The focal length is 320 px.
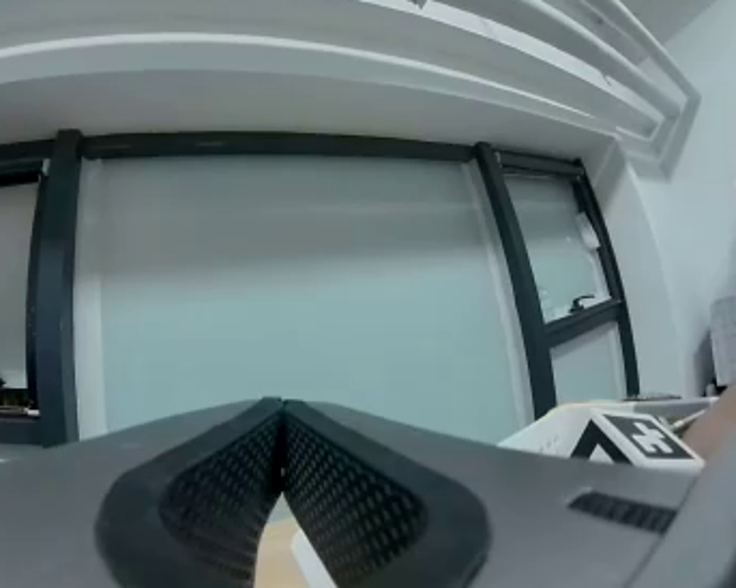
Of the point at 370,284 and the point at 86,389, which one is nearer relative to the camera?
the point at 86,389

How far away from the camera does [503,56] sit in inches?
44.40

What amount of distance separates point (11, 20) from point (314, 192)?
1130mm

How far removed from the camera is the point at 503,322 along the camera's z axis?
4.591ft

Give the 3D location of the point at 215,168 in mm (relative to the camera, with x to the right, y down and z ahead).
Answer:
(-502, -424, 950)

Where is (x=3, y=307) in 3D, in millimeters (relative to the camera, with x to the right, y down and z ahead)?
(-1191, 98, 658)

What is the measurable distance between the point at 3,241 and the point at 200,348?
79.0 cm

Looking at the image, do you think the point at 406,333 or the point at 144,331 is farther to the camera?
the point at 406,333

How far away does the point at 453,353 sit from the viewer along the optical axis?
1257mm

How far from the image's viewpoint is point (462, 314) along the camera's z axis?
4.278ft

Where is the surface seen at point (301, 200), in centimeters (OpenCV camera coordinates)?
(-22.3, -32.3, 107.2)

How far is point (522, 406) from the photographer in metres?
1.377

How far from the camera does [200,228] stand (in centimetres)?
90.5

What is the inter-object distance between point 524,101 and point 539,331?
0.959 meters

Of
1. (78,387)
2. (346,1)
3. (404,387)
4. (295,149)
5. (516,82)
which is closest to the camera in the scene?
(78,387)

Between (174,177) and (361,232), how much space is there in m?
0.681

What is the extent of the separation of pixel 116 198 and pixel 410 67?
3.561ft

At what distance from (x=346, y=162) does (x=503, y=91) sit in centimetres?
72.6

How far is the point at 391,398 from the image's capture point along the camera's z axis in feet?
3.665

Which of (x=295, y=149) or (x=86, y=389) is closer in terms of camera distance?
(x=86, y=389)

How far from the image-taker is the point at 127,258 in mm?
791

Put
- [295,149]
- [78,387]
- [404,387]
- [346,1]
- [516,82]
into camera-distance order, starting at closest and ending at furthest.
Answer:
1. [78,387]
2. [346,1]
3. [295,149]
4. [404,387]
5. [516,82]

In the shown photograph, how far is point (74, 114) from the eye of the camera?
596 millimetres
